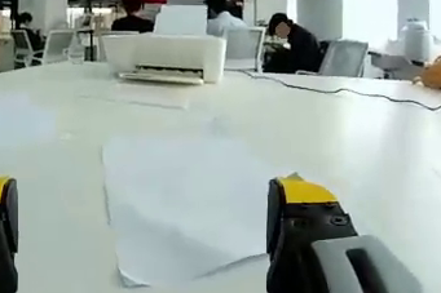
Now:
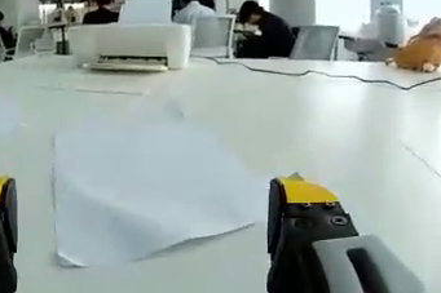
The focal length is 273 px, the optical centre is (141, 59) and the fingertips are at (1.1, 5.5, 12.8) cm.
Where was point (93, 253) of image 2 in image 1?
[155, 271]
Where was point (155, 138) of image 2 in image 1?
[201, 155]
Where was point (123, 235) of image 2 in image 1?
[182, 253]
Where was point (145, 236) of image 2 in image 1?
[203, 254]
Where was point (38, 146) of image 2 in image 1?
[85, 158]
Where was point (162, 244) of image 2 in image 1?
[219, 262]
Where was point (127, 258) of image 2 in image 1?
[188, 276]
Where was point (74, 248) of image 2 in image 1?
[134, 266]
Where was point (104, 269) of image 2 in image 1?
[164, 287]
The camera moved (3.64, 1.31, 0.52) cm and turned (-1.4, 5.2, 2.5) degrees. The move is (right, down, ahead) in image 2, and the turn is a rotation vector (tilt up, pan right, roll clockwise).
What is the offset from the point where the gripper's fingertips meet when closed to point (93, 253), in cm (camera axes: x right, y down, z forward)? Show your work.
Same point in image 1: (155, 271)
Lens distortion: too large to triangulate
Depth ≈ 15.5 cm
Right of the camera ≈ -3.4 cm
Down from the camera ≈ 13.7 cm
Offset = (right, down, depth) - fingertips = (-3.4, 13.7, 15.5) - (1.1, 5.5, 12.8) = (-4.5, 8.2, 2.7) cm
Between the fingers? no
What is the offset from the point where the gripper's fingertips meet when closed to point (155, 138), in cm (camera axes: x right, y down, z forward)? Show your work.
Same point in image 1: (201, 155)
Lens distortion: too large to triangulate
Depth ≈ 36.0 cm
Right of the camera ≈ 1.9 cm
Down from the camera ≈ 10.8 cm
Offset = (right, down, depth) - fingertips = (1.9, 10.8, 36.0) - (1.1, 5.5, 12.8) = (0.8, 5.3, 23.2) cm
Between the fingers? no
